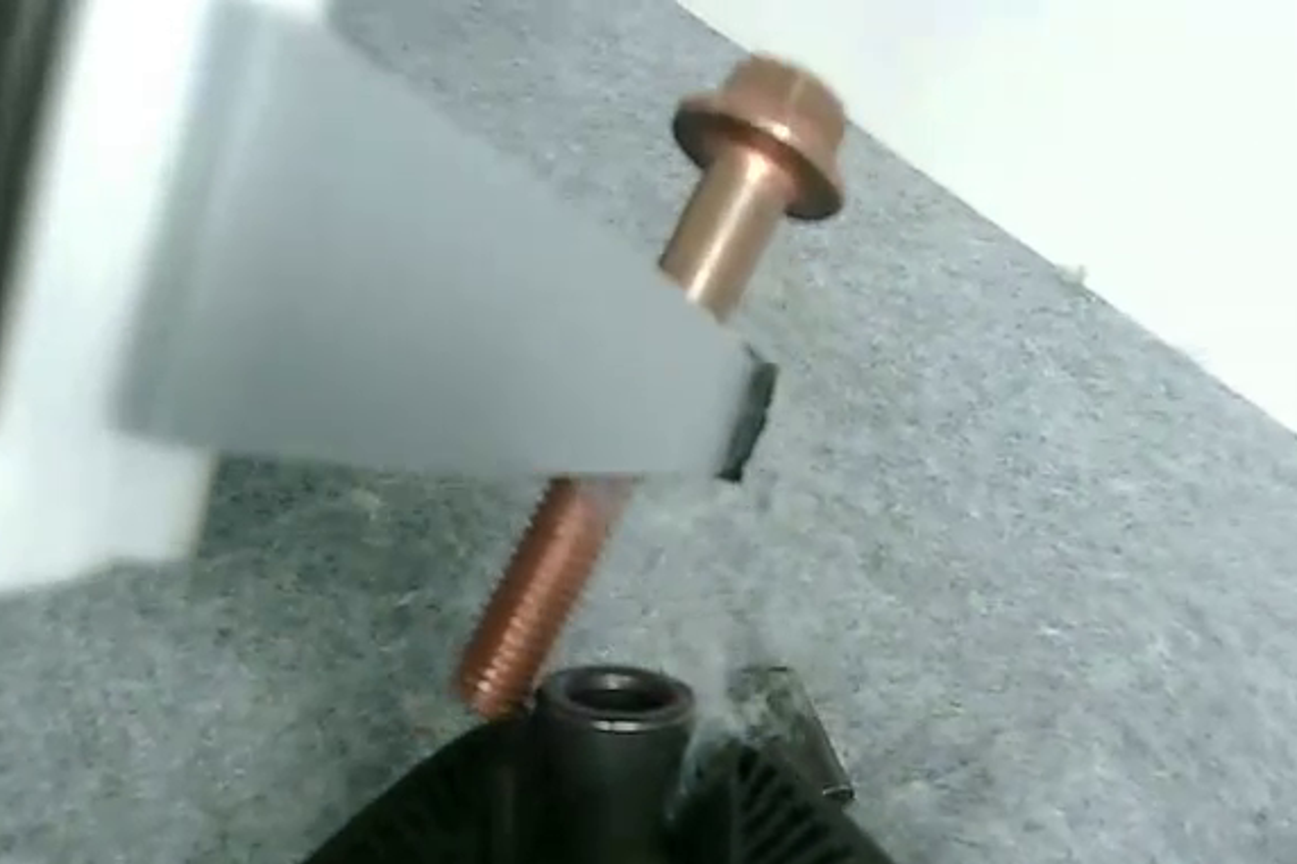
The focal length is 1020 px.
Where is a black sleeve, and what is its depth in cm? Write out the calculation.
Position in the image: (604, 833)
Edges: (513, 827), (666, 841)
Size in the image = sqrt((666 - 513)^2 + (841 - 827)^2) = 154 px
Real size ≈ 1.7 cm
Distance from the camera = focal length * real size / size in the image = 1020 * 1.7 / 154 = 11.3 cm
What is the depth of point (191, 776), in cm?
20.7
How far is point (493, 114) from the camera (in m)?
0.437
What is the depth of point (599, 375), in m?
0.082
